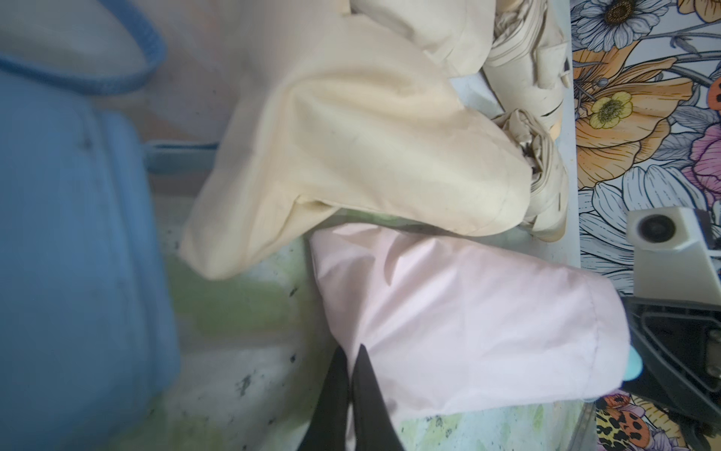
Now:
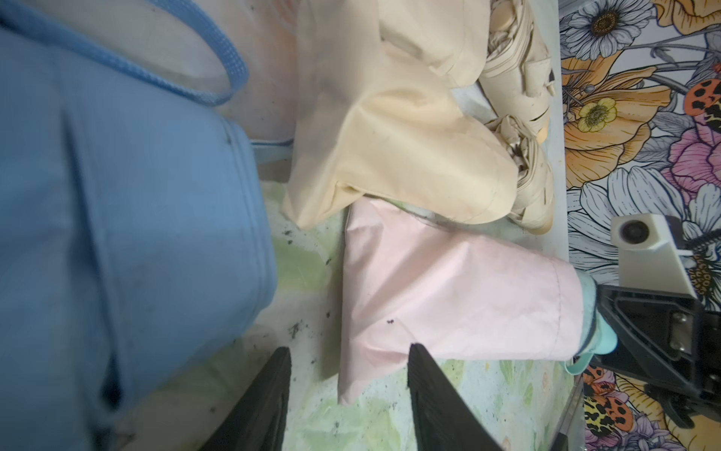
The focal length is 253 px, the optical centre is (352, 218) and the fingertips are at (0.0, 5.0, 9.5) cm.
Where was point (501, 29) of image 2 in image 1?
[509, 10]
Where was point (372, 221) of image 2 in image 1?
[351, 241]
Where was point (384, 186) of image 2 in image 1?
[362, 199]
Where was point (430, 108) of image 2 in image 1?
[420, 99]
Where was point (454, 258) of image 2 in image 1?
[459, 281]
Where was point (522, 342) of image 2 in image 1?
[547, 383]
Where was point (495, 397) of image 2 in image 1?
[501, 426]
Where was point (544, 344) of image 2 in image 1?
[575, 382]
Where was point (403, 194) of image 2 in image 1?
[388, 207]
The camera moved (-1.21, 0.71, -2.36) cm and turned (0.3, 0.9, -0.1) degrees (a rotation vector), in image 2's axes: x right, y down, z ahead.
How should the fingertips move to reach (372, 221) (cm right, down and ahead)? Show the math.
In image 1: (351, 241)
Lens distortion: small
Without the rotation = (351, 241) rotated by (-0.3, -0.9, 0.1) degrees = (347, 242)
Shift in x = 347 - 372 = -25 px
Pixels from centre = 347 - 352 = -5 px
Depth = (focal length * move right - pixels from centre * move ahead) / shift = (253 * (-1.21) - (-5) * (-2.36)) / (-25) = (-306.13 - 11.8) / (-25) = -317.93 / (-25) = 12.7 cm
Right of the camera = (x - centre x) * depth / focal length = (372 - 352) * 12.7 / 253 = 1.0 cm
Down from the camera = (y - centre y) * depth / focal length = (221 - 218) * 12.7 / 253 = 0.2 cm
Offset = (right, down, depth) - fingertips = (1.0, 0.2, 12.7) - (0.0, 5.0, 9.5) = (1.0, -4.8, 3.2) cm
Between the fingers? no
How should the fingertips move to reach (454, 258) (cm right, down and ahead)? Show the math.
In image 1: (459, 281)
Lens distortion: small
Without the rotation = (459, 281) rotated by (-0.3, -0.9, 0.1) degrees = (454, 282)
Shift in y = 282 - 258 = 24 px
Pixels from centre = 282 - 218 = 64 px
Depth = (focal length * move down - pixels from centre * move ahead) / shift = (253 * 0.71 - 64 * (-2.36)) / 24 = (179.63 - (-151.04)) / 24 = 330.67 / 24 = 13.8 cm
Right of the camera = (x - centre x) * depth / focal length = (454 - 352) * 13.8 / 253 = 5.6 cm
Down from the camera = (y - centre y) * depth / focal length = (258 - 218) * 13.8 / 253 = 2.2 cm
Offset = (right, down, depth) - fingertips = (5.6, 2.2, 13.8) - (0.0, 5.0, 9.5) = (5.6, -2.8, 4.3) cm
Between the fingers? no
